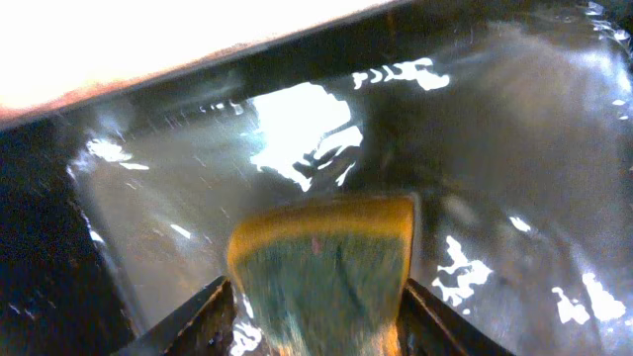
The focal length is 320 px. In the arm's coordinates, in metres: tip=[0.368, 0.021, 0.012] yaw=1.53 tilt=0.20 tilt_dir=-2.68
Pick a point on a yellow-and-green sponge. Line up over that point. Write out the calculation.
Yellow-and-green sponge: pixel (321, 251)
Where the gripper would land: (312, 294)
Offset right in the picture: about 0.003 m
Offset up in the picture: about 0.019 m
Picture right, in the arm's axes = (cos(yaw), sin(yaw)) = (cos(1.53), sin(1.53)) = (0.041, 0.999)
Picture up, in the arm's axes = (-sin(yaw), cos(yaw)) = (-0.999, 0.041)
Move = offset right * picture right + offset up * picture up = 0.003 * (0.041, 0.999) + 0.019 * (-0.999, 0.041) = (-0.019, 0.004) m
New position = tip + move = (0.368, 0.021) + (-0.019, 0.004) = (0.349, 0.025) m
Distance to move = sqrt((-0.019)^2 + 0.004^2) = 0.019 m
Lined up to begin with (within 0.02 m)? 0.019 < 0.02, so yes
